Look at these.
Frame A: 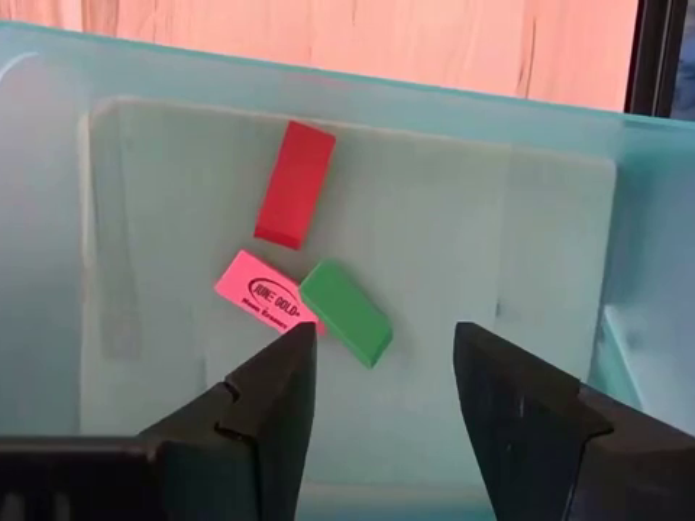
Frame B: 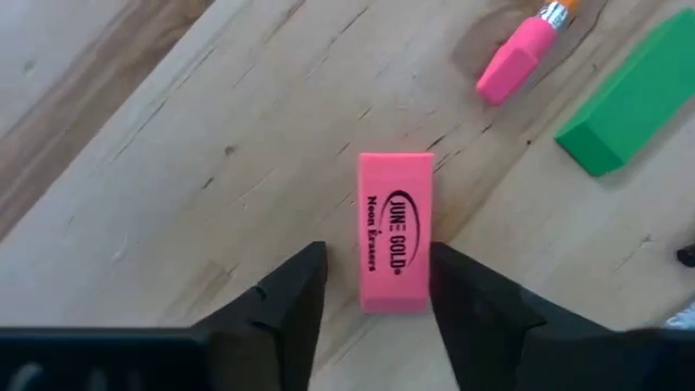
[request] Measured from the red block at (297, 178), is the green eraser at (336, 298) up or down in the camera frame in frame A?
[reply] down
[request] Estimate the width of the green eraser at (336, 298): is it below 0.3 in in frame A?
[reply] no
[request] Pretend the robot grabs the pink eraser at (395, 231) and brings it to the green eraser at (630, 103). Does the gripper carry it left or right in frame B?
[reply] right
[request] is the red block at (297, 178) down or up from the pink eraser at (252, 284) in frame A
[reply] up
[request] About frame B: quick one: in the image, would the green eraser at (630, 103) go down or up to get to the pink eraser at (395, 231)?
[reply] down
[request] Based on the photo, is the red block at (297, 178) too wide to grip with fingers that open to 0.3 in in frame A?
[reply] yes
